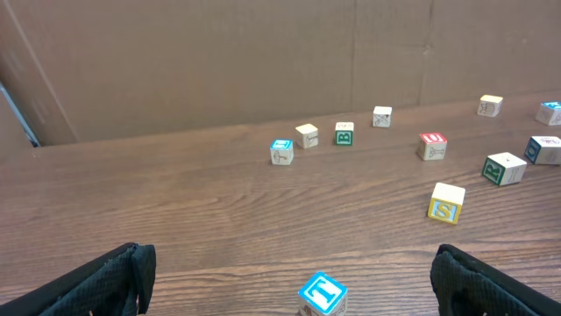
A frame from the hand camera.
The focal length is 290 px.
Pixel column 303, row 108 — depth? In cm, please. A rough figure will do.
63 cm
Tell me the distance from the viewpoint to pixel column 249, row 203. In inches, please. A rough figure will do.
15 in
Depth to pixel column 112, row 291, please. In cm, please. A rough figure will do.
8 cm
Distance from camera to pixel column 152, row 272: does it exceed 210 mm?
No
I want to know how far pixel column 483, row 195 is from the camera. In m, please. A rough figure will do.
0.35 m
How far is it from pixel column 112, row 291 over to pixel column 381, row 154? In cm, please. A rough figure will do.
44 cm
